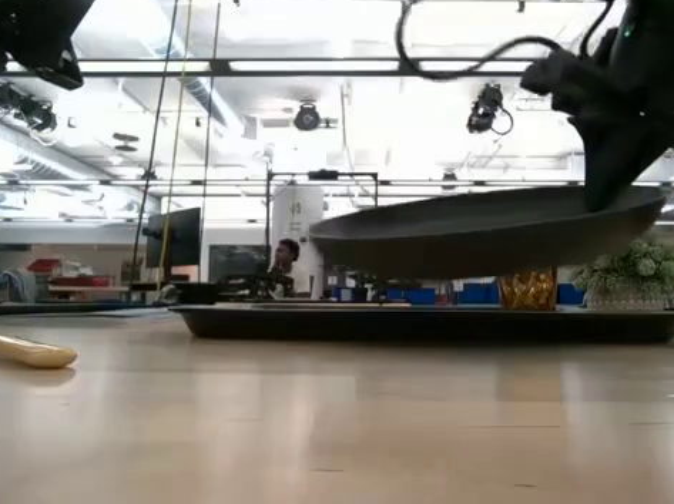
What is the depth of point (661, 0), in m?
0.345
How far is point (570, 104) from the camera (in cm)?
43.7
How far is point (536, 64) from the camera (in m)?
0.355
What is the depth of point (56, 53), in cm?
37.8
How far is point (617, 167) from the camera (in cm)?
36.9
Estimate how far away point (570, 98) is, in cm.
42.7
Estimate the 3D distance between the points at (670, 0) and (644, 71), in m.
0.052
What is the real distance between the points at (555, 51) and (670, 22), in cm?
9.5
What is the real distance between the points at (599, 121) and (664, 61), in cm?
6.0
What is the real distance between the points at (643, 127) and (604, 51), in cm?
8.0
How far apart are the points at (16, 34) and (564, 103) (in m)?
0.473
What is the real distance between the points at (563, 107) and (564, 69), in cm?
13.0
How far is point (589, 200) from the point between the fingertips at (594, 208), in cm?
0.9
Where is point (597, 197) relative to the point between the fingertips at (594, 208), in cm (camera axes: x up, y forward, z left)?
0.9, -1.0, 0.3
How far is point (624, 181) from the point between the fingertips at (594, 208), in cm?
3.1
